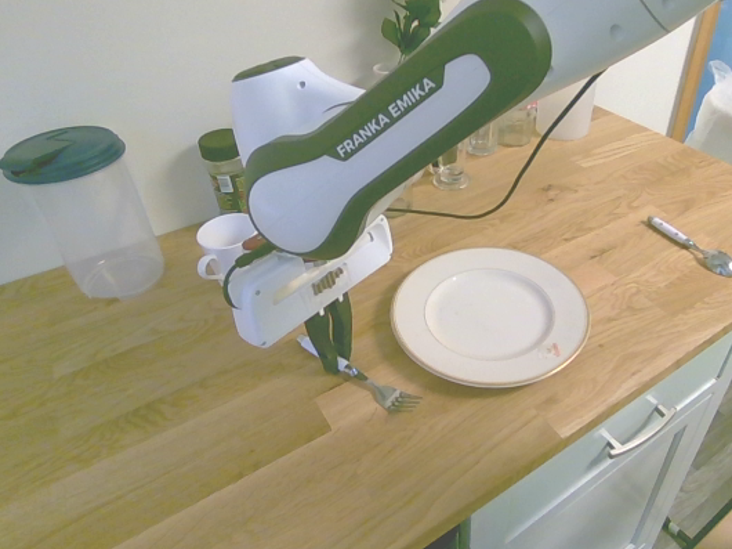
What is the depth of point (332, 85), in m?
0.465
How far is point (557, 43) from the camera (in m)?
0.312
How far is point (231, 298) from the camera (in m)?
0.507
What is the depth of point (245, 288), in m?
0.505
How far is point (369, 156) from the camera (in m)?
0.353
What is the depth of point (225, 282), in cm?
49.8
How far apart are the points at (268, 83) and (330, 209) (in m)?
0.150
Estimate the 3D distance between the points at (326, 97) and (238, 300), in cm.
20.9
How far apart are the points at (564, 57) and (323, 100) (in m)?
0.224
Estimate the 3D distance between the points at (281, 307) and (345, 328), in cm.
11.2
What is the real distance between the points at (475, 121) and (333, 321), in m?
0.373
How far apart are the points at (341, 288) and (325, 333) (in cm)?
5.6
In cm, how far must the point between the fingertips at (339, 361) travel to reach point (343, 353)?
1.3
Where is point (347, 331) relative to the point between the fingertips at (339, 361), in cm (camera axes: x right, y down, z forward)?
1.3, -4.0, -1.8
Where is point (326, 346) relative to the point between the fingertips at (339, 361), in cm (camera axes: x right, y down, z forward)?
-0.7, -2.6, -3.9
